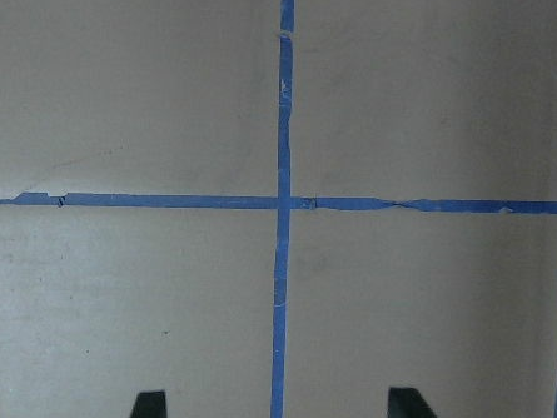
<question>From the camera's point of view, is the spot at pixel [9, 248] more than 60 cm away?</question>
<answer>No</answer>
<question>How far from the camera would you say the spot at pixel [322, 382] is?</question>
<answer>Looks like 49.3 cm.</answer>
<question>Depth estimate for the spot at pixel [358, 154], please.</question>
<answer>The camera is 47.3 cm from the spot at pixel [358, 154].</answer>
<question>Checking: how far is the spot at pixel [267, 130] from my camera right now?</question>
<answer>The spot at pixel [267, 130] sits about 46.6 cm away.</answer>
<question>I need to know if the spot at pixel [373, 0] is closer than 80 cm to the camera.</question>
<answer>Yes</answer>
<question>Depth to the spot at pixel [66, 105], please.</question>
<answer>It's roughly 45.2 cm from the lens.</answer>
